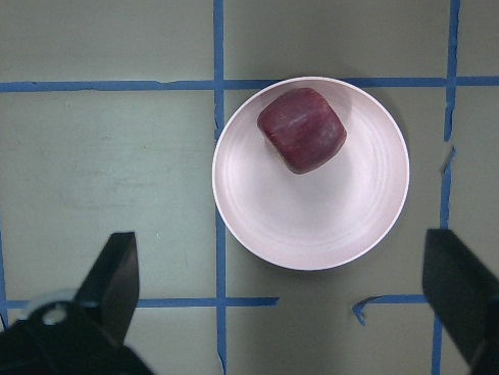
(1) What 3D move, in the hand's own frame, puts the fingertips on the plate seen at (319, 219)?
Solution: Right by 6.0 centimeters; down by 12.7 centimeters; forward by 32.8 centimeters
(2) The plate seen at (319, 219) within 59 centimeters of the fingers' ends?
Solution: Yes
